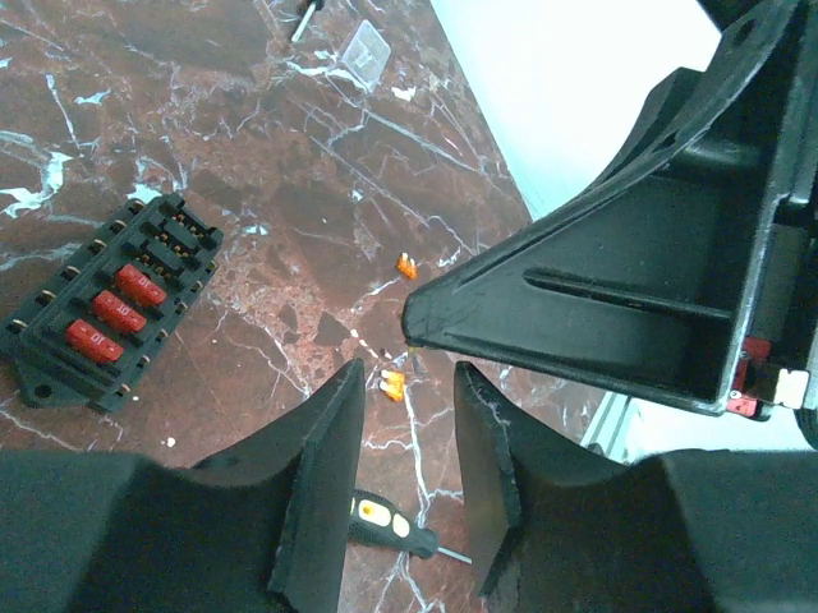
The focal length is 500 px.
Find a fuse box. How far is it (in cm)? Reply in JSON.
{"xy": [81, 341], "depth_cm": 17.6}
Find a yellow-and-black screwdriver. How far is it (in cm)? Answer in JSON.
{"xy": [378, 524], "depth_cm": 26.1}
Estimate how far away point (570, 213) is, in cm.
12.5
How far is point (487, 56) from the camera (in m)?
0.674
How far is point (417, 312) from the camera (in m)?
0.131
